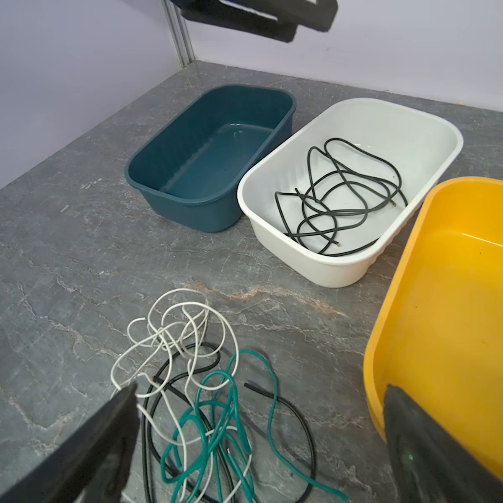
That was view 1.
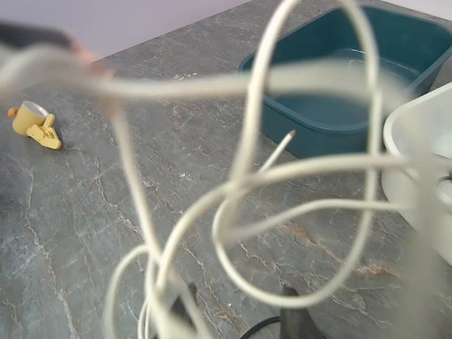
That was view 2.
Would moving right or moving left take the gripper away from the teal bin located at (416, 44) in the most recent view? Left
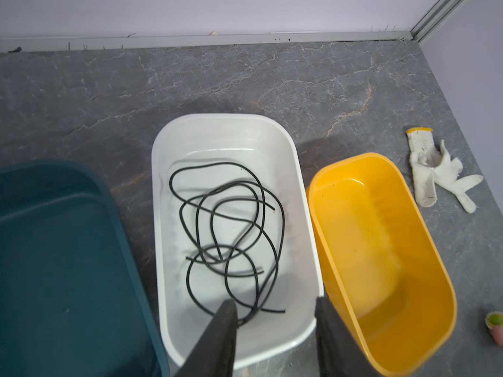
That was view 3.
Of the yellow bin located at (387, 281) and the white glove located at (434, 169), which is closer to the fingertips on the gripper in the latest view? The yellow bin
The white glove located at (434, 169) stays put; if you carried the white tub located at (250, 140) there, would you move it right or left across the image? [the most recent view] Right
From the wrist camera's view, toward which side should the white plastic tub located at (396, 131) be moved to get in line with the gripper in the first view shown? Left
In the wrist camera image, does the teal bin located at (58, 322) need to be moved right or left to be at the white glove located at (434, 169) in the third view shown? Right
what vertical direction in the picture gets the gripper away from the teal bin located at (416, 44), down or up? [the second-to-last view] Down
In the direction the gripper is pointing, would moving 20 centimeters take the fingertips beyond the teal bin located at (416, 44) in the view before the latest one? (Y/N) N
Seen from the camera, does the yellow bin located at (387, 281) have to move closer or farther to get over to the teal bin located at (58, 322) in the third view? Closer
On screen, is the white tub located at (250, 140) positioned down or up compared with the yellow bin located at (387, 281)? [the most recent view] Up
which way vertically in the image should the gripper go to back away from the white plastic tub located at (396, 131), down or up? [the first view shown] Down
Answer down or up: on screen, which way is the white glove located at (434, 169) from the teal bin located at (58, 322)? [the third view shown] Up
